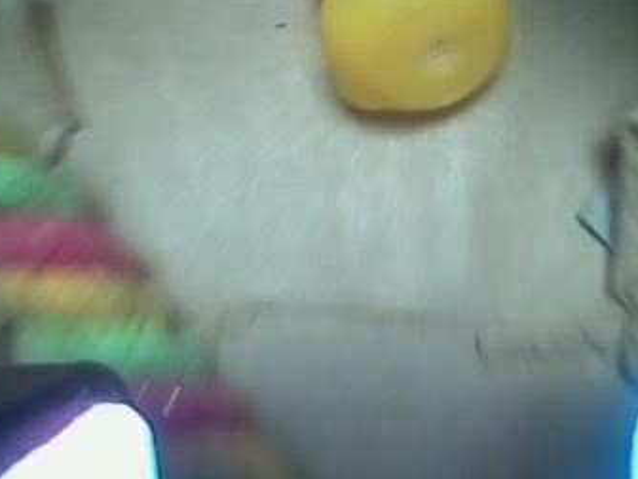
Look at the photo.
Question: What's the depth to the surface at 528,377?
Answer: about 10.6cm

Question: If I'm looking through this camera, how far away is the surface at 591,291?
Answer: about 10.8cm

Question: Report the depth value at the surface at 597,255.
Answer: about 10.9cm

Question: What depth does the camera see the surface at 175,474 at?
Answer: about 9.3cm

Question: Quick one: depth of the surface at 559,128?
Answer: about 11.1cm

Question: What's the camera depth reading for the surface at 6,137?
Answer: about 9.2cm

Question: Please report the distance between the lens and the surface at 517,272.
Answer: about 10.9cm

